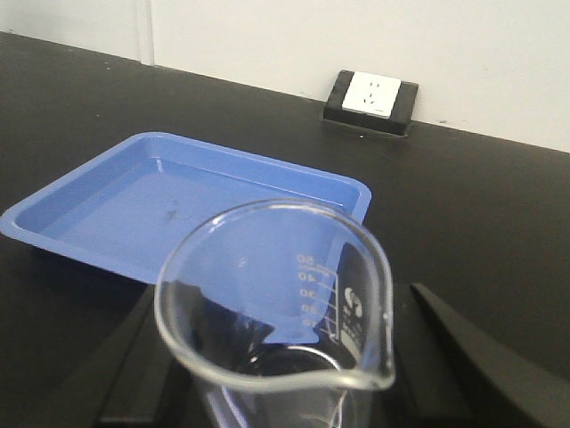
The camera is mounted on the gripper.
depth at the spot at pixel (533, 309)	426 mm
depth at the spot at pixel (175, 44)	951 mm
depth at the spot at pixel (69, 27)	1033 mm
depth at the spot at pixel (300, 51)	856 mm
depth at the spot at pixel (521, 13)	702 mm
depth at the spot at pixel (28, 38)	1078 mm
